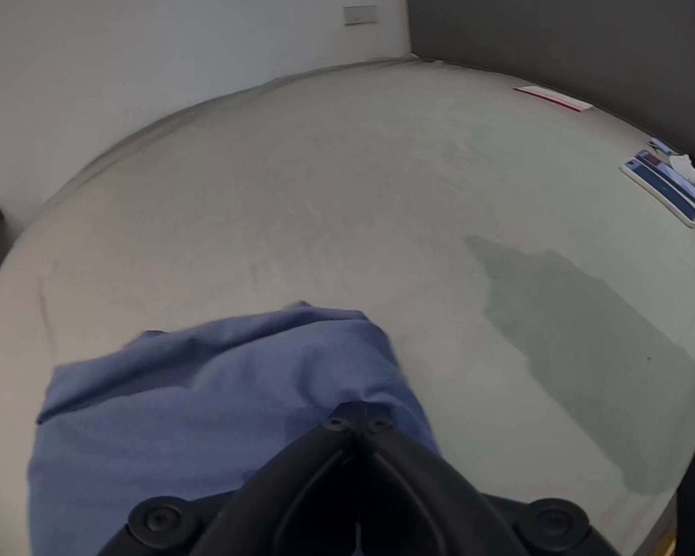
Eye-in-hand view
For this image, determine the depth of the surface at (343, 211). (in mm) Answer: About 256 mm.
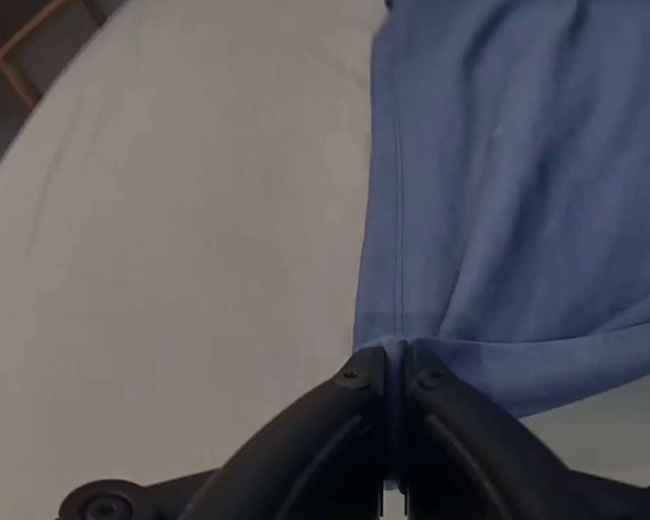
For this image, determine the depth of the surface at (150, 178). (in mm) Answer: About 339 mm.
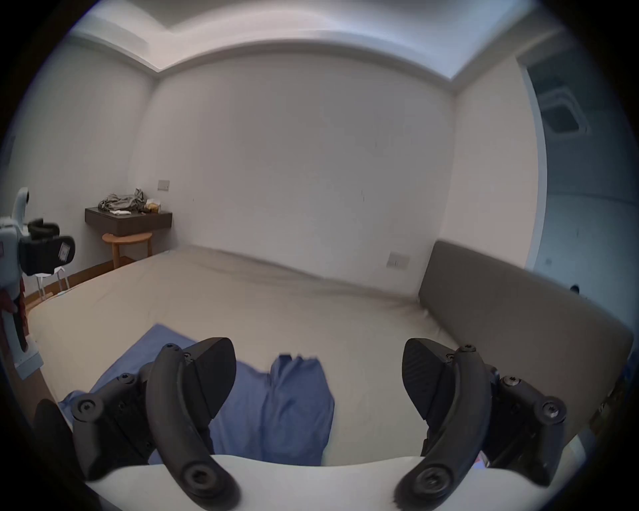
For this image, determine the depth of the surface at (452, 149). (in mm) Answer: About 1136 mm.
